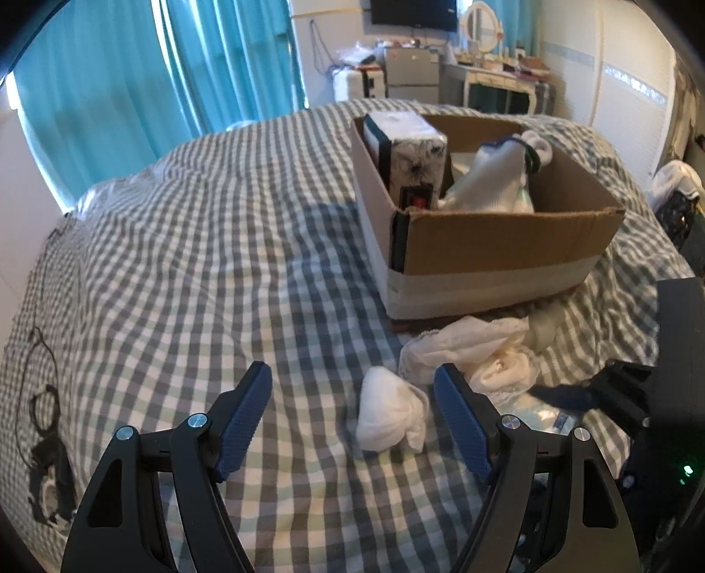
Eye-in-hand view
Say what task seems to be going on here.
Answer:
Probably sorting or packing items with a box
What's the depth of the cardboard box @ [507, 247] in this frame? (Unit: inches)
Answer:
~5.4 inches
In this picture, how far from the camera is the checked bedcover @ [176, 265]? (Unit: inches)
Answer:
~9.2 inches
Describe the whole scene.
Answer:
An open cardboard box with several items inside sits on a bed with a gray and white checked cover, and bundled white items lie in front of it. Black gripper jaws with blue pads reach in from the bottom of the view. Behind the bed are turquoise curtains, a dark TV, and a dressing table with a mirror.
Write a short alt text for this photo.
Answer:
Black robotic grippers reach over a checked bedcover holding an open cardboard box and bundled white items.
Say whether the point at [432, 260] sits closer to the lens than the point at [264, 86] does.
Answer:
Yes
